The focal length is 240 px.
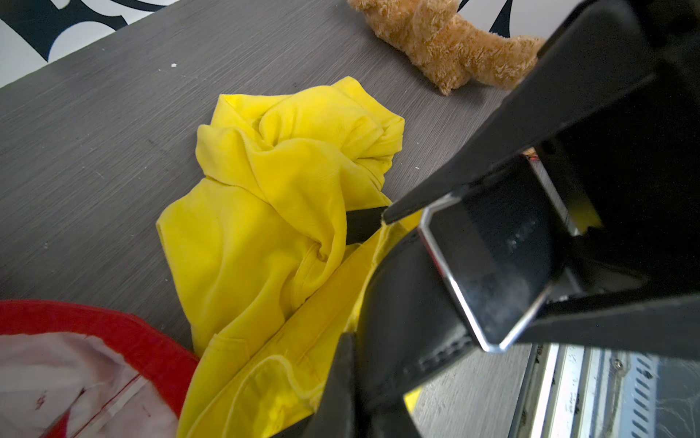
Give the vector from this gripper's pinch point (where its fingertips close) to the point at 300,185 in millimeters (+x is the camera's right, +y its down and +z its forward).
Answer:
(-51, -72, 129)

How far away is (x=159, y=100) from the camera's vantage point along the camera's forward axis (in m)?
0.335

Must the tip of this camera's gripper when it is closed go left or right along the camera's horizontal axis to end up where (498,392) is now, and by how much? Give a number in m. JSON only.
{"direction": "right", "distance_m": 0.153}

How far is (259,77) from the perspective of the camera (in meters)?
0.378

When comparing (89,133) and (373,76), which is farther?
(373,76)

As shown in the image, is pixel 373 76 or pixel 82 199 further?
pixel 373 76

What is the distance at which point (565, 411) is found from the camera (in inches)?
10.50

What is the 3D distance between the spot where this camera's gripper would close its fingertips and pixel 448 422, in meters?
0.230

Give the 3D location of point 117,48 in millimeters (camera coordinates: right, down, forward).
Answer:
(-354, -224, 361)

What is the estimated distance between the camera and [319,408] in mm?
65

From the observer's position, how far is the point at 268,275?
214 mm

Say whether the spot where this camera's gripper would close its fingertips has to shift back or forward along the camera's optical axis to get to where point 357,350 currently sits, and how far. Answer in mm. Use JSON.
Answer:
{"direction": "back", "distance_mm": 27}

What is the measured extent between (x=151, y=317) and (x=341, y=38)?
0.470 metres

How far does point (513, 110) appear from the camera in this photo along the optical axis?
0.211 ft

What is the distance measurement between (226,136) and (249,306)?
153 mm

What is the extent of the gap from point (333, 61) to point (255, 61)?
4.91 inches

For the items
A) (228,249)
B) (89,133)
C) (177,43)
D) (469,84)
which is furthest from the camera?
(469,84)

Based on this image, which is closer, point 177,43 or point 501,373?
point 501,373

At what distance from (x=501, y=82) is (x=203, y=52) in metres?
0.457

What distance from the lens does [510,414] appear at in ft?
0.848

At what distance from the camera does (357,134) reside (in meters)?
0.304

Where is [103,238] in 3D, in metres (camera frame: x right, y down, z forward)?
(-0.268, 0.028, 0.258)

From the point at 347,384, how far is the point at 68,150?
41.8 centimetres

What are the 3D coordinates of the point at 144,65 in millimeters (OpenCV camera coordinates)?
(-310, -198, 355)

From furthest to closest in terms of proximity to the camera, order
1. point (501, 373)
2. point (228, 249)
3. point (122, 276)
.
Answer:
point (501, 373), point (122, 276), point (228, 249)

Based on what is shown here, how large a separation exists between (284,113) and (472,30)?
0.953 ft

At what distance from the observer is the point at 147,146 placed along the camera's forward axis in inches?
12.04
